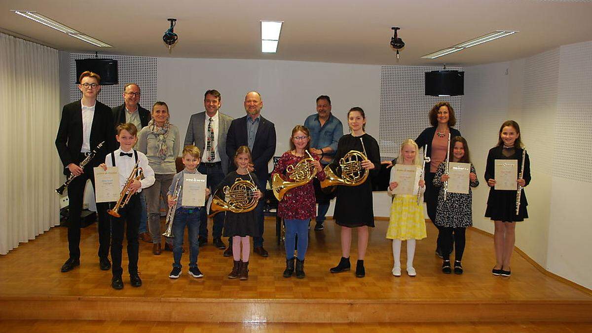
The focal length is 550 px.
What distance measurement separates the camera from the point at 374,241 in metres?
7.47

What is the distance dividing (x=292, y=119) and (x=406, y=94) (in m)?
1.93

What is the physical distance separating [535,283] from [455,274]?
81 centimetres

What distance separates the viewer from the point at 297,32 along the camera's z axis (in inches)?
229

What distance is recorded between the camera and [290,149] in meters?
5.51

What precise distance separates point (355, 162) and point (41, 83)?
4.48 meters

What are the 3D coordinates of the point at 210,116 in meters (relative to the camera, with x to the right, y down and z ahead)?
(-1.00, -0.59, 6.45)

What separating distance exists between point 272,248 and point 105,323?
2490mm

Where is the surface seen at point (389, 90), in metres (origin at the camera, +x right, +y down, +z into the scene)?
(1.54, -1.26, 9.05)

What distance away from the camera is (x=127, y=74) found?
28.3 feet

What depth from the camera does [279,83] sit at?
29.2ft

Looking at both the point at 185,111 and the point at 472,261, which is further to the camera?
the point at 185,111

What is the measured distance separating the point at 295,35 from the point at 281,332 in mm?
3138

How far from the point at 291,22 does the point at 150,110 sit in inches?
171

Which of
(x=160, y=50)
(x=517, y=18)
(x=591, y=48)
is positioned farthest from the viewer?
(x=160, y=50)

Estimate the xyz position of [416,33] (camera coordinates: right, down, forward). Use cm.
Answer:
(124, -137, 570)

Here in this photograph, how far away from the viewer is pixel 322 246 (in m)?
7.07

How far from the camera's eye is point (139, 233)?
23.2 ft

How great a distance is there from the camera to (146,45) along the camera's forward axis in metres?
7.16

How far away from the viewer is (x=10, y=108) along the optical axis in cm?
644

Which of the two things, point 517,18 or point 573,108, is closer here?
point 517,18

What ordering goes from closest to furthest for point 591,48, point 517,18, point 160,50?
point 517,18
point 591,48
point 160,50

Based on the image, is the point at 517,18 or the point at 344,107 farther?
the point at 344,107
